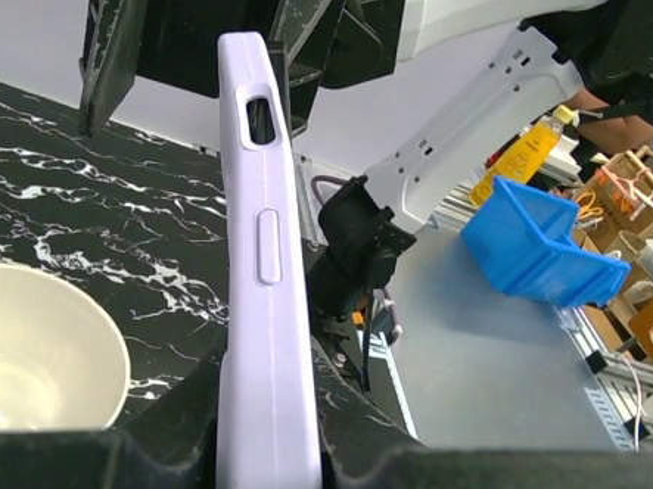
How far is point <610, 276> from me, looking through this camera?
0.924 metres.

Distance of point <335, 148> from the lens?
Estimated at 0.889 metres.

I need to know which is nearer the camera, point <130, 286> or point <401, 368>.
The nearer one is point <130, 286>.

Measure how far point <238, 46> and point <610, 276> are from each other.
Roughly 0.911 metres.

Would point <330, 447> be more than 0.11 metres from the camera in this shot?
no

